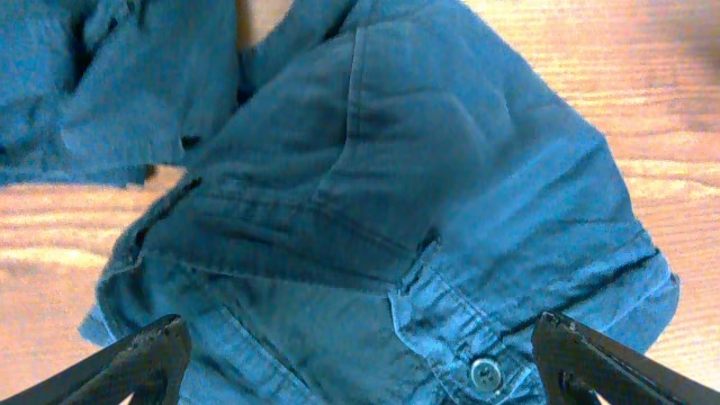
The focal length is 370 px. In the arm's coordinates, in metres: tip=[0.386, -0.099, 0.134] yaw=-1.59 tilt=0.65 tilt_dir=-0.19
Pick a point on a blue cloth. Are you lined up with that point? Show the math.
Blue cloth: at (396, 212)
Spot straight below the gripper: (334, 301)
Offset right in the picture ≈ 0.032 m
Offset up in the picture ≈ 0.048 m
Picture right, in the arm's axes = (cos(yaw), sin(yaw)) = (cos(-1.59), sin(-1.59)) = (-0.019, -1.000)
Picture up, in the arm's axes = (-sin(yaw), cos(yaw)) = (1.000, -0.019)
Move = offset right × picture right + offset up × picture up = 0.032 × (-0.019, -1.000) + 0.048 × (1.000, -0.019) = (0.047, -0.033) m
Goal = tip + move = (0.386, -0.099) + (0.047, -0.033) = (0.433, -0.132) m
Distance to move = √(0.047² + (-0.033)²) = 0.057 m
Lined up (within 0.02 m)? 0.057 ≥ 0.02, so no
